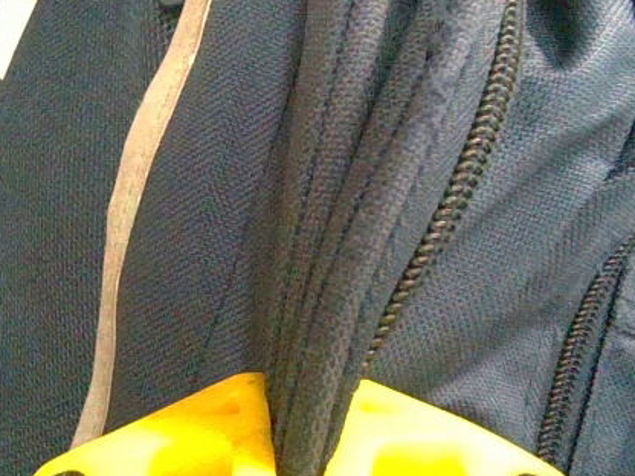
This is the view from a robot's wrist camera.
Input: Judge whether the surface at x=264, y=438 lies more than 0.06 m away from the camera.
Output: yes
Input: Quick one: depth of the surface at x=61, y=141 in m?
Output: 0.163 m
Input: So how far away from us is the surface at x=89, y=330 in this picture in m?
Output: 0.151 m
